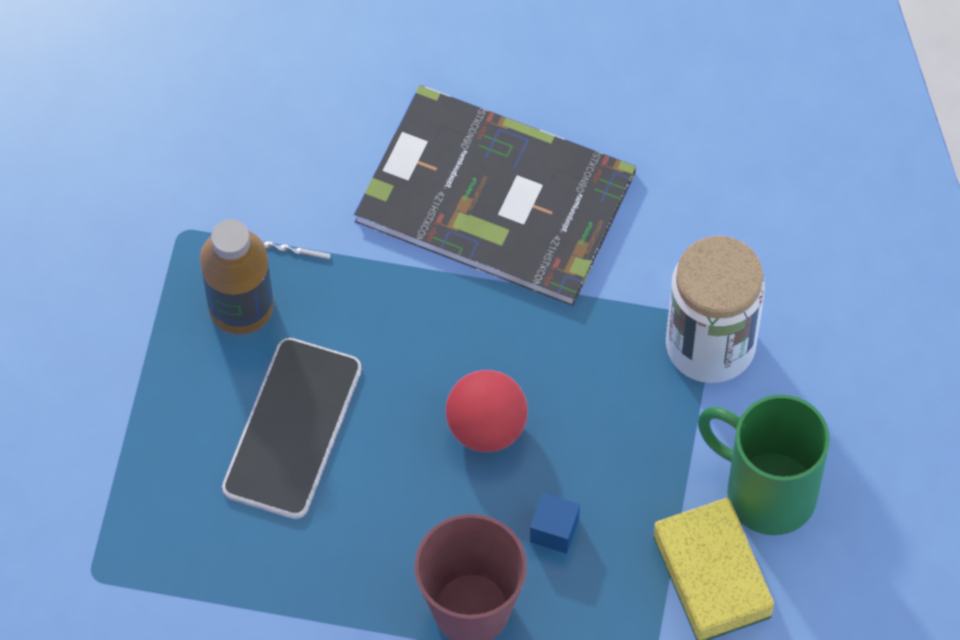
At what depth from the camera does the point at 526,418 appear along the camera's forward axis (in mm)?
2759

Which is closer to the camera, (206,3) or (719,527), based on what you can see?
(719,527)

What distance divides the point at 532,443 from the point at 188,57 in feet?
1.55

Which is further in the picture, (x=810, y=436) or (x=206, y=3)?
(x=206, y=3)

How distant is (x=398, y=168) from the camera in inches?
113.50

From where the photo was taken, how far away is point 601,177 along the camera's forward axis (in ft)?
9.44

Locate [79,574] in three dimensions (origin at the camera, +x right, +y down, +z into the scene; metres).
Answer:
(-0.323, 0.205, 2.738)

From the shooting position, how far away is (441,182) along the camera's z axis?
2877 mm

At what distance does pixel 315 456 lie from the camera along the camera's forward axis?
277.3 centimetres

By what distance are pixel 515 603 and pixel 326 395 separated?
238 millimetres

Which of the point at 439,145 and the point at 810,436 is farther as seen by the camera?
the point at 439,145

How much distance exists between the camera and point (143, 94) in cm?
293.3

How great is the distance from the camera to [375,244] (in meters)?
2.87

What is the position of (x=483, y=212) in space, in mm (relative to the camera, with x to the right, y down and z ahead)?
(3, -91, 2864)

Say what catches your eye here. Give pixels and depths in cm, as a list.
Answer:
- mug (772, 461): 277.4 cm
- phone (292, 428): 278.4 cm

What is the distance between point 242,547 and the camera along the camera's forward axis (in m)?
2.75

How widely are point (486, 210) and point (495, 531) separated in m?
0.33

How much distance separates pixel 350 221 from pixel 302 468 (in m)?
0.23
